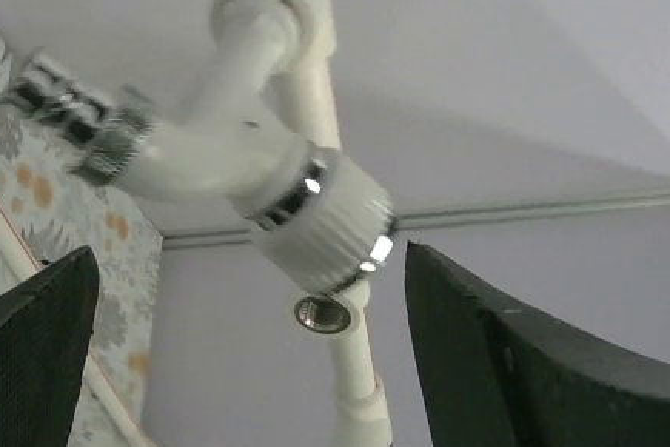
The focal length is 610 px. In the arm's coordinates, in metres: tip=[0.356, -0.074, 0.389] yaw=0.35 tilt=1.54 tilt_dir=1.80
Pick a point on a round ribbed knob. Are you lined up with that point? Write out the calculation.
Round ribbed knob: pixel (327, 219)
Spot straight below the gripper: left of the image
Offset right in the image ≈ 0.014 m
Offset up in the image ≈ 0.017 m
Image right, in the arm's axes = (cos(yaw), sin(yaw)) = (cos(0.35), sin(0.35)) = (0.939, 0.343)
Image up, in the arm's axes = (-sin(yaw), cos(yaw)) = (-0.343, 0.939)
Move = offset right × image right + offset up × image up = 0.014 × (0.939, 0.343) + 0.017 × (-0.343, 0.939) = (0.007, 0.021) m
Target = tip + move = (0.356, -0.074) + (0.007, 0.021) = (0.363, -0.053) m
Distance to move = √(0.007² + 0.021²) = 0.022 m
Lined up (within 0.02 m)? 0.022 ≥ 0.02, so no
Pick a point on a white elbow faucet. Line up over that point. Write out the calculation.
White elbow faucet: pixel (237, 142)
Spot straight below the gripper: left of the image
Offset right in the image ≈ -0.012 m, ignoring height (the point only appears right of the landing spot because of the viewpoint)
Offset up in the image ≈ 0.029 m
Image right, in the arm's axes = (cos(yaw), sin(yaw)) = (cos(0.35), sin(0.35)) = (0.939, 0.343)
Image up, in the arm's axes = (-sin(yaw), cos(yaw)) = (-0.343, 0.939)
Move = offset right × image right + offset up × image up = -0.012 × (0.939, 0.343) + 0.029 × (-0.343, 0.939) = (-0.021, 0.023) m
Target = tip + move = (0.356, -0.074) + (-0.021, 0.023) = (0.335, -0.051) m
Distance to move = √((-0.021)² + 0.023²) = 0.031 m
Lined up already (within 0.02 m)? 0.031 ≥ 0.02, so no
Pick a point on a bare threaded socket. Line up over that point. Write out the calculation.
Bare threaded socket: pixel (324, 312)
Spot straight below the gripper: left of the image
Offset right in the image ≈ 0.148 m
Offset up in the image ≈ 0.044 m
Image right, in the arm's axes = (cos(yaw), sin(yaw)) = (cos(0.35), sin(0.35)) = (0.939, 0.343)
Image up, in the arm's axes = (-sin(yaw), cos(yaw)) = (-0.343, 0.939)
Move = offset right × image right + offset up × image up = 0.148 × (0.939, 0.343) + 0.044 × (-0.343, 0.939) = (0.124, 0.092) m
Target = tip + move = (0.356, -0.074) + (0.124, 0.092) = (0.480, 0.018) m
Distance to move = √(0.124² + 0.092²) = 0.154 m
Lined up already (within 0.02 m)? 0.154 ≥ 0.02, so no
